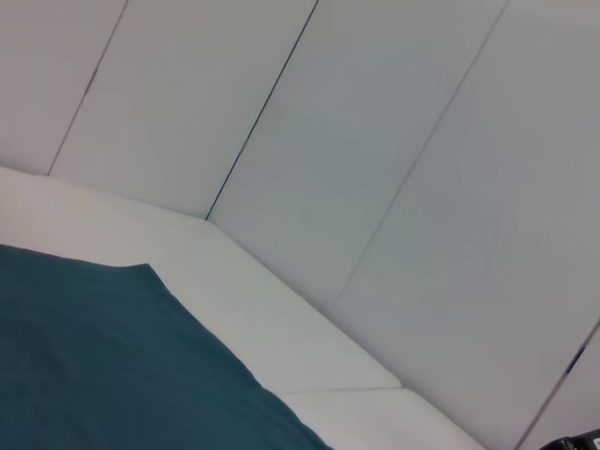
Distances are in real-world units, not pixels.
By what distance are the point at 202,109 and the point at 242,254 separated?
296mm

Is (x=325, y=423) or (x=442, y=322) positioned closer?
(x=325, y=423)

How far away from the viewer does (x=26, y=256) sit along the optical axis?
0.63 metres

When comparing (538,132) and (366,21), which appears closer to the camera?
(538,132)

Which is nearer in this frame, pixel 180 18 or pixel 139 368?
pixel 139 368

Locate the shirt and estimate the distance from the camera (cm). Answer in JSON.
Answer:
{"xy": [104, 356], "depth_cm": 53.6}

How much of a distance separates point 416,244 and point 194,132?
1.586 ft

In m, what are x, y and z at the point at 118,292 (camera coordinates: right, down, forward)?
(-0.206, 0.074, 0.676)

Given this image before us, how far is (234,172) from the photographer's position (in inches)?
48.64

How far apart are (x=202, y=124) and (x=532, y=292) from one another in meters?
0.67

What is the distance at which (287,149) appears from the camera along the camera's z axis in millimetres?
1155

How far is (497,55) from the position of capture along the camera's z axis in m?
0.93

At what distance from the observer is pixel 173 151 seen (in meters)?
1.11

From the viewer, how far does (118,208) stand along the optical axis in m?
1.00

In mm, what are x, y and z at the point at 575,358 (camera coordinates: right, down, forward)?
(389, 179, 797)

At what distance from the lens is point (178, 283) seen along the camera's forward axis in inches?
32.13

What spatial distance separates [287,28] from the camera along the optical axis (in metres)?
1.15

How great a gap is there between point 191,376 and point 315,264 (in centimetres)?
52.6
